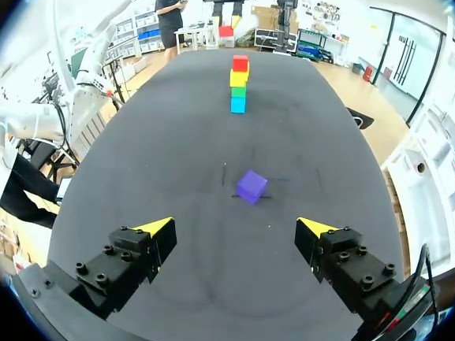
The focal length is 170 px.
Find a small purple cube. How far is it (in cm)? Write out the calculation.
Pixel: (251, 187)
Endpoints: (240, 179), (262, 194)
Size in pixels = √((262 − 240)² + (194 − 179)²) = 27 px
Real size ≈ 3.4 cm
Depth = focal length × real size / size in pixels = 170 × 3.4 / 27 = 21.4 cm
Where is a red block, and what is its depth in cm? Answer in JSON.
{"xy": [240, 61], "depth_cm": 28.8}
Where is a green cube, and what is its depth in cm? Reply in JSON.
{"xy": [237, 92], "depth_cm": 32.9}
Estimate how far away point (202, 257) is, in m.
0.18
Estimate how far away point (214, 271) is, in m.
0.17
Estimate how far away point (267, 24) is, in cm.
245.4
